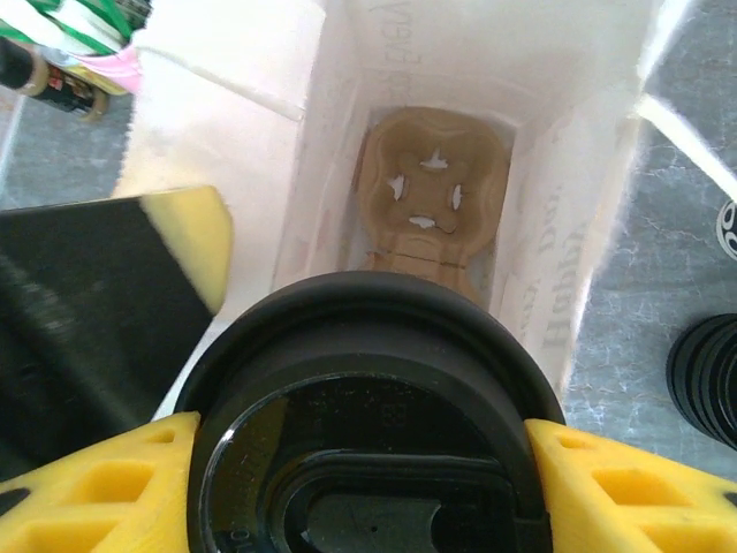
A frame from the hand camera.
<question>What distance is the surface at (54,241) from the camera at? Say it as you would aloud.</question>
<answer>Nine centimetres</answer>
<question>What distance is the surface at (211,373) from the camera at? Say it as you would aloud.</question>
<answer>Nine centimetres</answer>
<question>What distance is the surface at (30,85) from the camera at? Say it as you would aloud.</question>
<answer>Thirty-nine centimetres</answer>
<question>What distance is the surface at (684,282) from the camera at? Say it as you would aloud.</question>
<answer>Thirty-four centimetres</answer>
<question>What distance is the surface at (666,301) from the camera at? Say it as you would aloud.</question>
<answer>Thirty-four centimetres</answer>
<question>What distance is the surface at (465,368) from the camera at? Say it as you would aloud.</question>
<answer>Eight centimetres</answer>
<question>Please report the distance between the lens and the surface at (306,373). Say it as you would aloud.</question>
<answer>Eight centimetres</answer>
